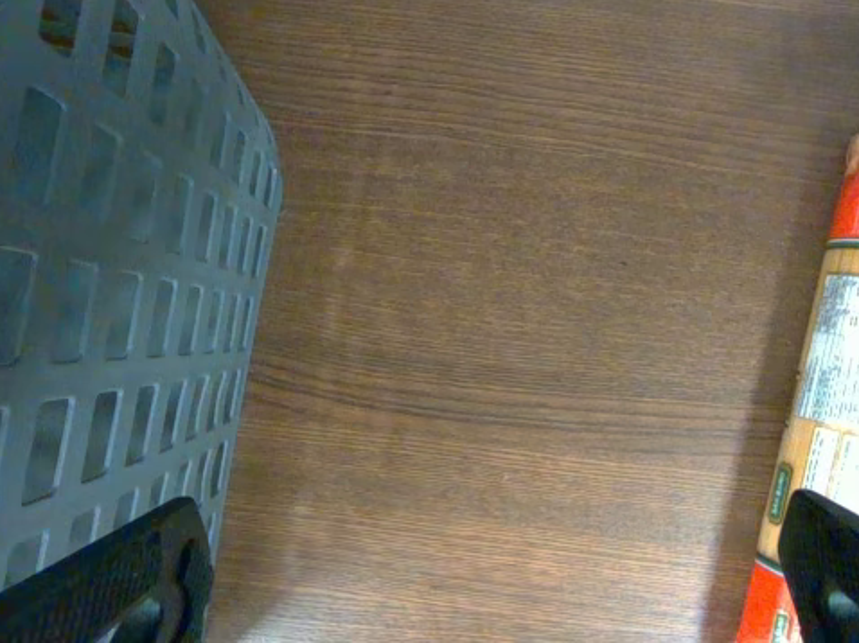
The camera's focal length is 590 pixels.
Measured in the wrist cam image, the grey slotted basket near 103,173's vertical distance from the end effector's aim line is 0.035 metres up.
The TCP must translate sideways to align with the grey slotted basket near 103,173, by 0.121 metres to the left.
The axial distance from the jaws to the grey slotted basket near 103,173 is 0.108 metres.
